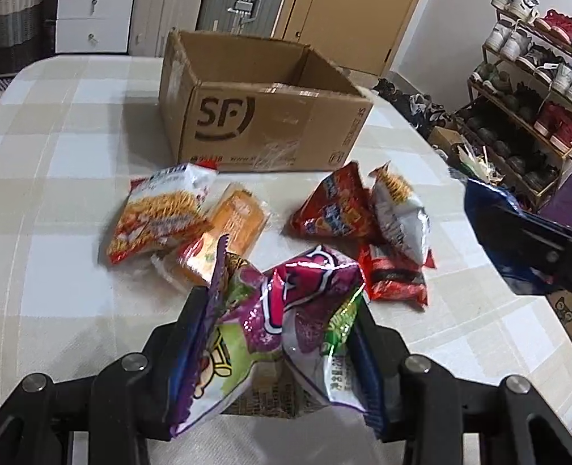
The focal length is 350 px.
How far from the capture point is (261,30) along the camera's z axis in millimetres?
1658

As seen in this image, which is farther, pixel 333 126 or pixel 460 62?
pixel 460 62

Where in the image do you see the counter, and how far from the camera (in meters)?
(21, 260), 0.237 meters

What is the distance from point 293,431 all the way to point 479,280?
327 millimetres

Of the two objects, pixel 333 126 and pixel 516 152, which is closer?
pixel 333 126

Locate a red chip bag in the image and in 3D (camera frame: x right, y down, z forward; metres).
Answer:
(335, 206), at (0.050, -0.026, 0.351)

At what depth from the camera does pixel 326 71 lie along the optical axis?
48.7 cm

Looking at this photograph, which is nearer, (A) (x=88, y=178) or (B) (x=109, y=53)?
(A) (x=88, y=178)

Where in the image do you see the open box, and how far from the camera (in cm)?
(265, 109), 35.4 cm

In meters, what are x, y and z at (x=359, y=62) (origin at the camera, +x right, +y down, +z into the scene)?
(0.615, -1.383, 2.588)

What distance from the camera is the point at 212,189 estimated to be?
15.01 inches

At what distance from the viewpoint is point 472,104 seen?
7.255ft

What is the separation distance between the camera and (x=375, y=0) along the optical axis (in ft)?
7.144

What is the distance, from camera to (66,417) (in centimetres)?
6.2

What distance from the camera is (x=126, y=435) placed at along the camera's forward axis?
56 mm

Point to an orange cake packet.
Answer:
[231,228]

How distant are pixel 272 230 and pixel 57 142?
282 millimetres

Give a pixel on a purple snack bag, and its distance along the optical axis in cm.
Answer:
(287, 322), 10.4 cm

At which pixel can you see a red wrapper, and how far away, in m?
(395, 277), 0.332 m

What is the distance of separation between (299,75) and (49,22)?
173.2 centimetres

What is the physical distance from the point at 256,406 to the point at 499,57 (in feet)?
8.345

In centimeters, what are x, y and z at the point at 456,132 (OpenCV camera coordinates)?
(117.9, -67.0, 213.2)

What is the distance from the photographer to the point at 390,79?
2.805 metres
